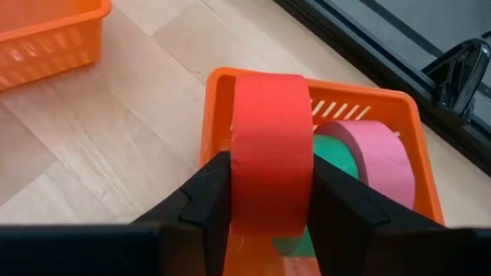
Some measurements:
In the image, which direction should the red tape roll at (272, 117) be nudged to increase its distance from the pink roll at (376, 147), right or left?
left
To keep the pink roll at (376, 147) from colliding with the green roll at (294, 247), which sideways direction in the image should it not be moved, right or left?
left
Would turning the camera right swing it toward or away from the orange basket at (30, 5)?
away from
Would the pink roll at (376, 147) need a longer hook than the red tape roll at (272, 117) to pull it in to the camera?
yes
